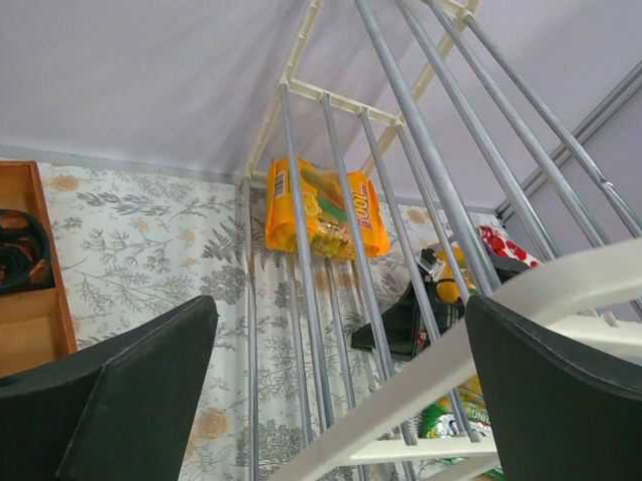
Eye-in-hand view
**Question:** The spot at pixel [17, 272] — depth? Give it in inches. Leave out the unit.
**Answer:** 16

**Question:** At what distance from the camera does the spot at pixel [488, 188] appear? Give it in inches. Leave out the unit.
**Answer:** 37

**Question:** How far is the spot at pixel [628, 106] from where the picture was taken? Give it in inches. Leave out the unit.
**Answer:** 31

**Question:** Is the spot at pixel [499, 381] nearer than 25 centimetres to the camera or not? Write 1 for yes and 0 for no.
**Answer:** 1

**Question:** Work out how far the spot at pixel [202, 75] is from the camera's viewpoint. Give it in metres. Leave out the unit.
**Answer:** 0.56

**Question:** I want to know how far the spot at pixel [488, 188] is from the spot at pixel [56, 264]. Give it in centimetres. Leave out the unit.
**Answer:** 81

